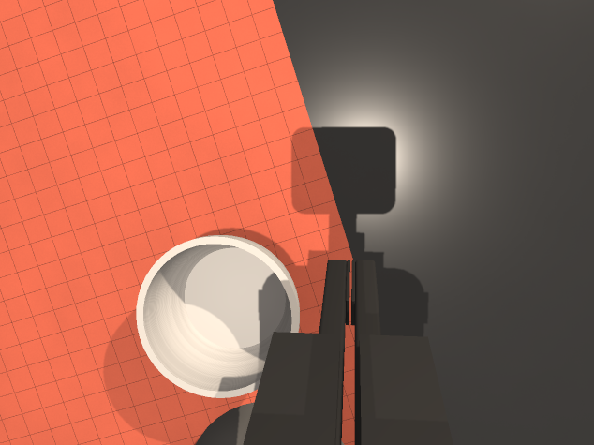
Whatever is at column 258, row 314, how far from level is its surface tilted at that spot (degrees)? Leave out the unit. 0
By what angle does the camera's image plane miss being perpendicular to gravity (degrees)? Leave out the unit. 12
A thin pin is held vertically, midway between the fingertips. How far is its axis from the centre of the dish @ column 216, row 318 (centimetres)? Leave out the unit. 7.4
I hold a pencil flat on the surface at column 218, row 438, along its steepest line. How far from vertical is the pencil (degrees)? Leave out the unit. 0
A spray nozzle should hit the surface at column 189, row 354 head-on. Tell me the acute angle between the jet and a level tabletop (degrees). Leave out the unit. 18
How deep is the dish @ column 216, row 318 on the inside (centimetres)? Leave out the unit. 2.8
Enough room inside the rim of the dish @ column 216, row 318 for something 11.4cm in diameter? no
